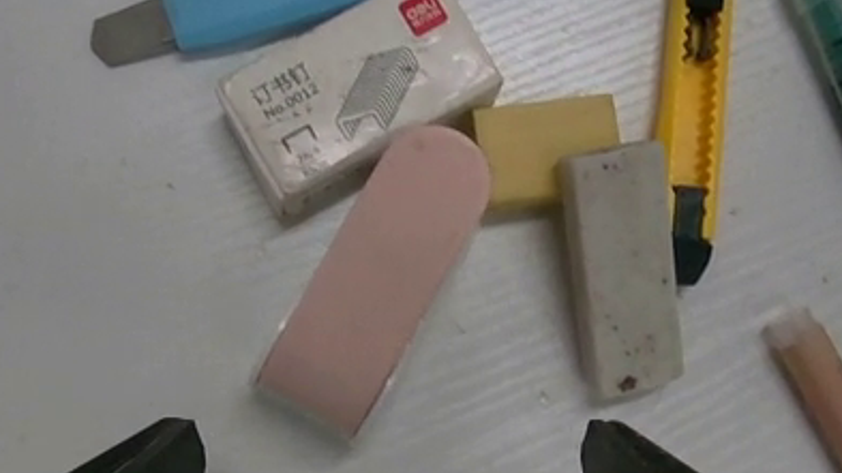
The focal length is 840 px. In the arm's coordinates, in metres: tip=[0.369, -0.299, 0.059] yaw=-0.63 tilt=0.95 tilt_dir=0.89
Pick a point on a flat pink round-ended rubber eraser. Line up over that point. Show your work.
Flat pink round-ended rubber eraser: pixel (376, 279)
Spot straight below the gripper: (381, 428)
Error right in the picture: about -0.002 m
Error up in the picture: about 0.030 m
Picture right, in the arm's axes = (cos(yaw), sin(yaw)) = (cos(-0.63), sin(-0.63)) = (0.808, -0.589)
Picture up, in the arm's axes = (-sin(yaw), cos(yaw)) = (0.589, 0.808)
Move = error right * picture right + error up * picture up = -0.002 * (0.808, -0.589) + 0.030 * (0.589, 0.808) = (0.016, 0.025) m
Goal = tip + move = (0.369, -0.299) + (0.016, 0.025) = (0.385, -0.274) m
Distance to move = sqrt(0.016^2 + 0.025^2) = 0.030 m
Lined up already (within 0.02 m)? 0.030 >= 0.02, so no
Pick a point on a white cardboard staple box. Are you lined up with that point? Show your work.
White cardboard staple box: pixel (356, 90)
Spot straight below the gripper: (381, 428)
Error right in the picture: about -0.006 m
Error up in the picture: about 0.072 m
Picture right, in the arm's axes = (cos(yaw), sin(yaw)) = (cos(-0.63), sin(-0.63)) = (0.808, -0.589)
Picture up, in the arm's axes = (-sin(yaw), cos(yaw)) = (0.589, 0.808)
Move = error right * picture right + error up * picture up = -0.006 * (0.808, -0.589) + 0.072 * (0.589, 0.808) = (0.038, 0.062) m
Goal = tip + move = (0.369, -0.299) + (0.038, 0.062) = (0.407, -0.237) m
Distance to move = sqrt(0.038^2 + 0.062^2) = 0.073 m
Lined up (within 0.02 m)? 0.073 >= 0.02, so no
